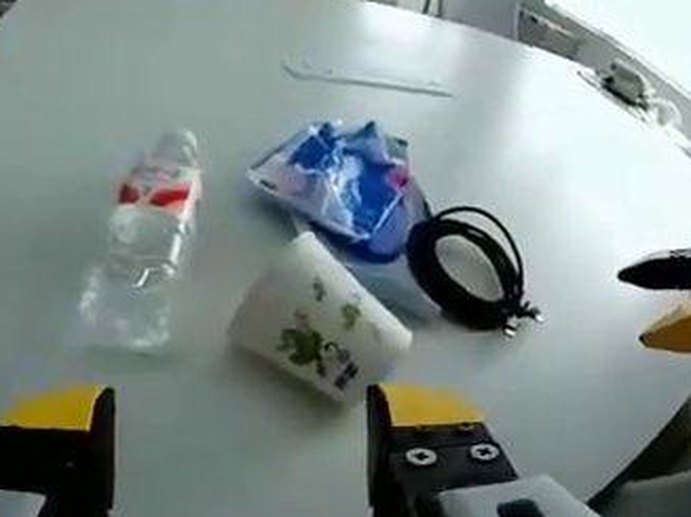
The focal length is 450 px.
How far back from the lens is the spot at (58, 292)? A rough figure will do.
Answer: 9 inches
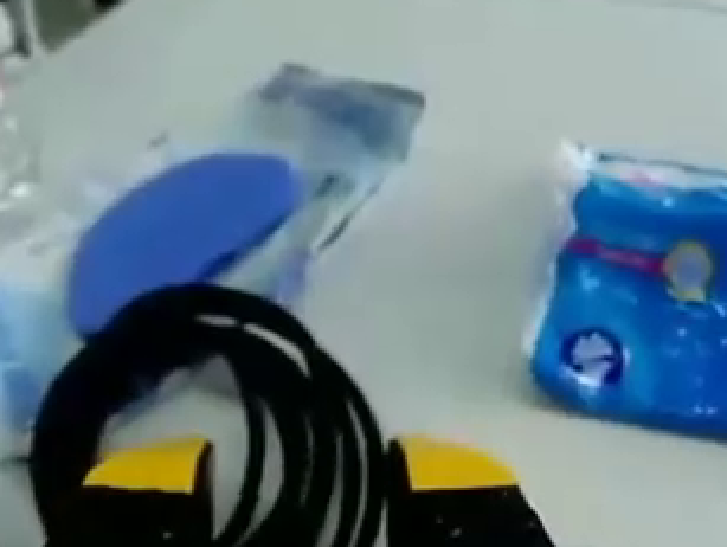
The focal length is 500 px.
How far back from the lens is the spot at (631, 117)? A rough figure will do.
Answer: 8 inches
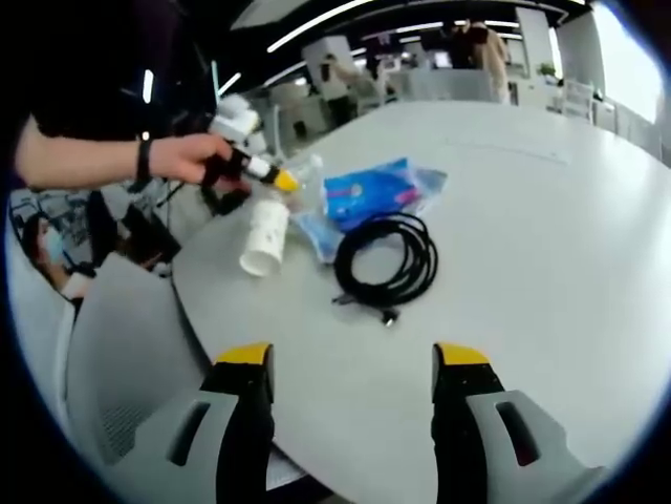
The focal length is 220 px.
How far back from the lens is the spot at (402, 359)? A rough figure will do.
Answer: 6 inches
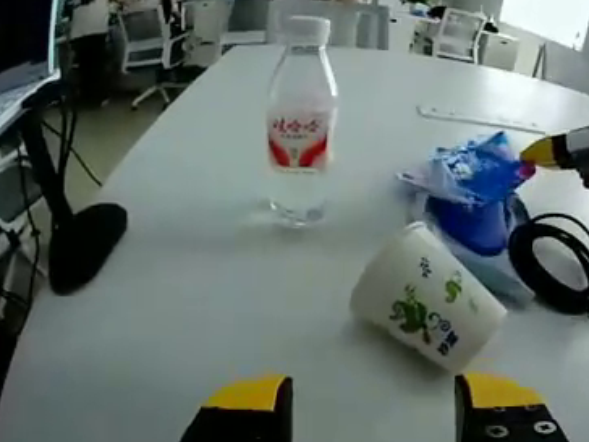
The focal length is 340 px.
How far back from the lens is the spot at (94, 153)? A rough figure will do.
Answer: 83 inches
